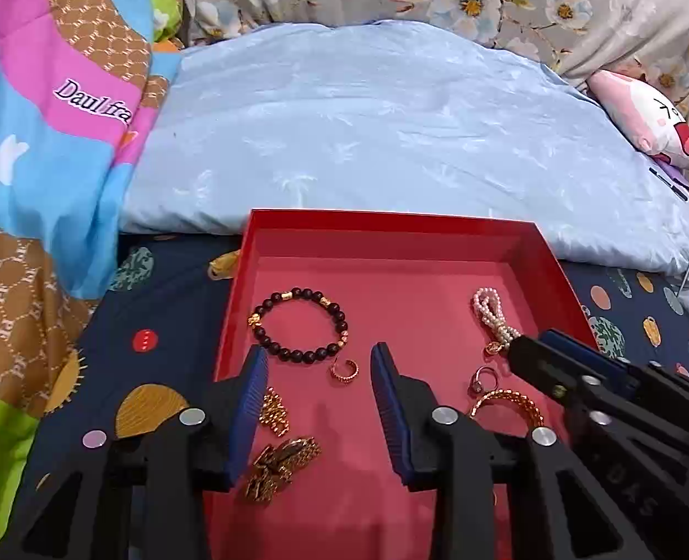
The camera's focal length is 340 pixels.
**Question:** What's the range from the camera to the red tray at pixel <546, 257>? Measure in inches.
**Answer:** 10 inches

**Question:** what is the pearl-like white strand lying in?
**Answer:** the red tray

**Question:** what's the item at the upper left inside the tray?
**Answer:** It's a bracelet of black beads with a few gold-colored ones.

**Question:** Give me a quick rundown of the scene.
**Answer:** An open red tray holding several pieces of jewelry sits on dark bedding with colorful round prints. A light blue pillow or cushion lies behind it, with patterned fabric around the edges. Black gripper parts reach in from the bottom and right of the frame.

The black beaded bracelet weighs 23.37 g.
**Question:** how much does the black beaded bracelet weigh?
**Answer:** 23.37 g

**Question:** Which is closest to the camera between the light blue pillow at pixel <401, 124> and the spot at <185, 262>?
**Answer:** The spot at <185, 262>

